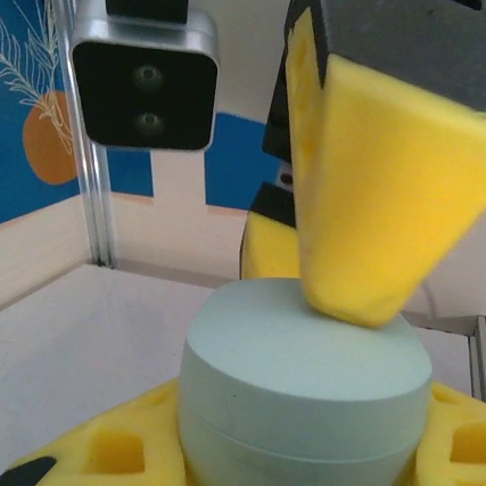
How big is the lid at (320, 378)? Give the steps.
Actual span ~ 3.7 cm
Endpoints: (188, 334), (424, 413)
Span in pixels = sqrt((424 - 188)**2 + (413 - 334)**2) = 249 px
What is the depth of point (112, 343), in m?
0.629
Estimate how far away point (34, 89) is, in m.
0.725
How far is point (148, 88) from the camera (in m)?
0.133
